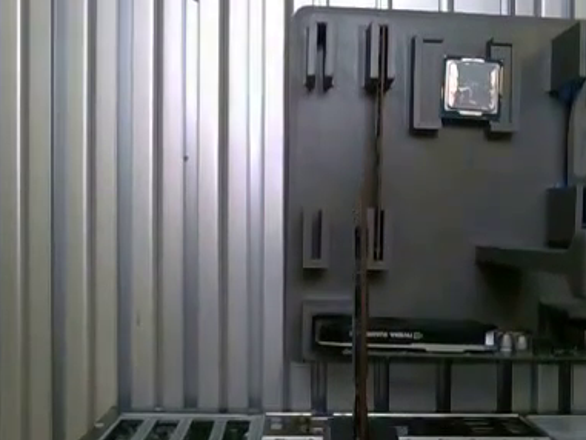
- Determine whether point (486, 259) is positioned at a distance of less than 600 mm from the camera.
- Yes
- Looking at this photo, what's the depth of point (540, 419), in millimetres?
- About 364 mm.
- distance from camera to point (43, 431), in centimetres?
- Around 36.5 cm.
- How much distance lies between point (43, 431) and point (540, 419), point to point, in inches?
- ~12.0 in
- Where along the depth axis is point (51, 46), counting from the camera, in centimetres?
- It's about 37.2 cm away.
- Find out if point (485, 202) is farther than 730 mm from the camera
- No
